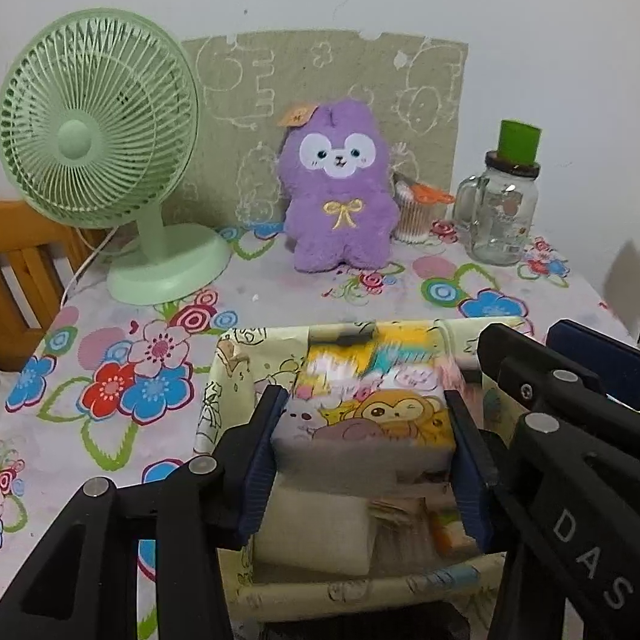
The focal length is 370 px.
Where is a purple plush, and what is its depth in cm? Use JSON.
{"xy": [338, 191], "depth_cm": 41.6}
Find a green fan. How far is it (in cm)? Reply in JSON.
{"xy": [95, 118], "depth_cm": 22.2}
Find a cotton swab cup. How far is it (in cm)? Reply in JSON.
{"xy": [416, 215], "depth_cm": 49.3}
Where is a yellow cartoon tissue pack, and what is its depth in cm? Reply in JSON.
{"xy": [380, 415], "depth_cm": 10.0}
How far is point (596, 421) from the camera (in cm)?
6.3
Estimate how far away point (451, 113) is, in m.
0.491
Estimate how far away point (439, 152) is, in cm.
52.7
